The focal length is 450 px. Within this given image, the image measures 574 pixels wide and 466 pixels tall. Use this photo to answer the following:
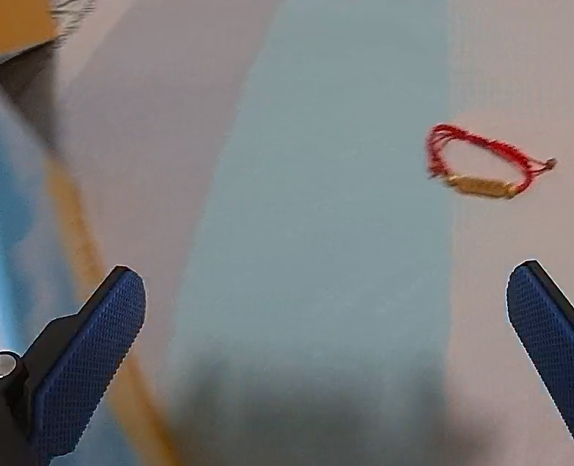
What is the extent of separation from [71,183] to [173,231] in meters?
0.077

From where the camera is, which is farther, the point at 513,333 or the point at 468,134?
the point at 468,134

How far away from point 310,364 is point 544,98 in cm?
25.1

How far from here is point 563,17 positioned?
0.328 metres

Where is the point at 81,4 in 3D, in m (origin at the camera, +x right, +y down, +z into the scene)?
(-0.214, -0.218, 0.380)

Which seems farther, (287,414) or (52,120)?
(52,120)

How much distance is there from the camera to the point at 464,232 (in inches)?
9.84

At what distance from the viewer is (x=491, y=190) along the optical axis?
0.255 m

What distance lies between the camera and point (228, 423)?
0.222 metres

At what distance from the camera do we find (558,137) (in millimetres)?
271

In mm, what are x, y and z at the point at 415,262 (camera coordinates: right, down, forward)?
(71, 18, 246)

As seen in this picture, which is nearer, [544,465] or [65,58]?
[544,465]

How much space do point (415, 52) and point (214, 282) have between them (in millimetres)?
225

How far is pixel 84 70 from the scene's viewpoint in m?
0.334

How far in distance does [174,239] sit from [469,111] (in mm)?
213

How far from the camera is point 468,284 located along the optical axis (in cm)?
23.8

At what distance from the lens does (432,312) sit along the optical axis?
0.768 feet

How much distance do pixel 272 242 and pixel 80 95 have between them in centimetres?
20.1

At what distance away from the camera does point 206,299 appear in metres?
0.249

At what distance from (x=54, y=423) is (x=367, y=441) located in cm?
17.7

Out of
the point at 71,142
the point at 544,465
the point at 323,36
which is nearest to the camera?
the point at 544,465

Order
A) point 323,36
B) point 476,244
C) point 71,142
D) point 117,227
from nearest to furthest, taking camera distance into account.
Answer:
point 476,244
point 117,227
point 71,142
point 323,36

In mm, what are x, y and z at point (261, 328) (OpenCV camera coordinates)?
(-14, 52, 240)
